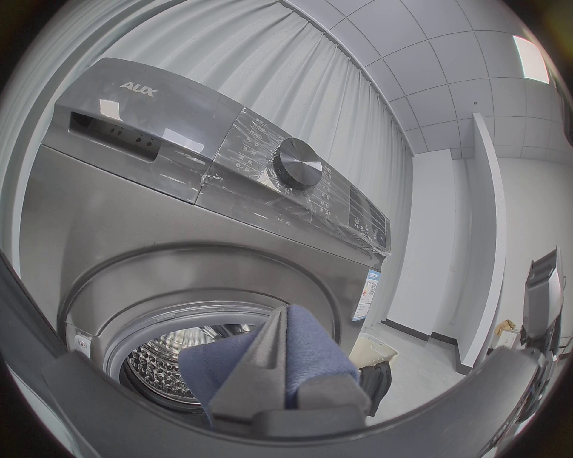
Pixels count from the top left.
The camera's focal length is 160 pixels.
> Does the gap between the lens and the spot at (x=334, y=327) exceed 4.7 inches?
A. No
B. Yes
B. Yes
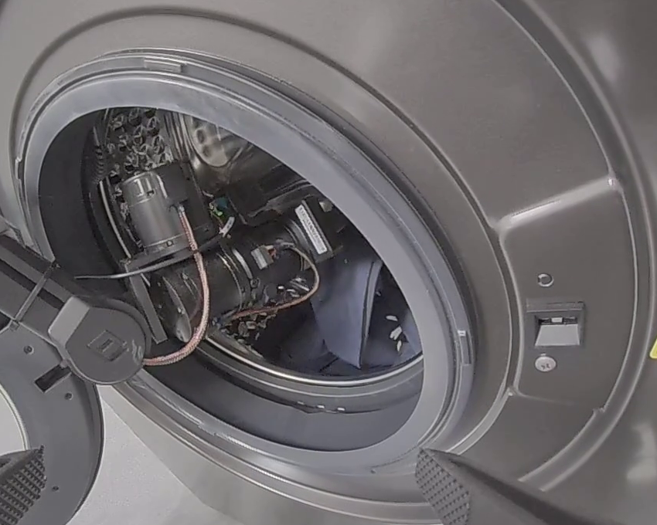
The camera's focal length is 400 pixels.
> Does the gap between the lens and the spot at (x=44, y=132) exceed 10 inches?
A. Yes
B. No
B. No
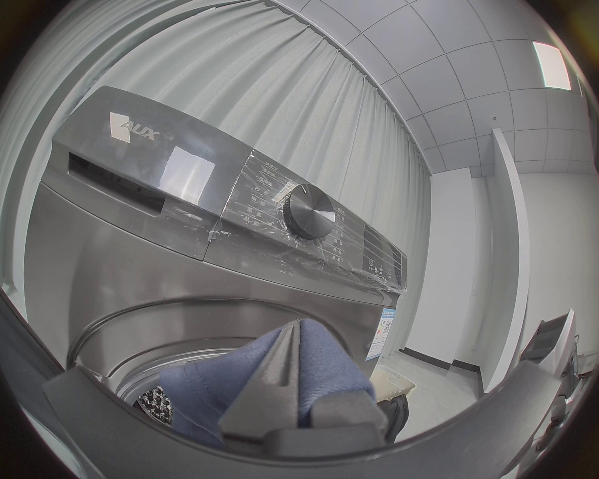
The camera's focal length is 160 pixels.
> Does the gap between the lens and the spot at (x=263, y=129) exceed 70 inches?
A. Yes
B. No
B. No
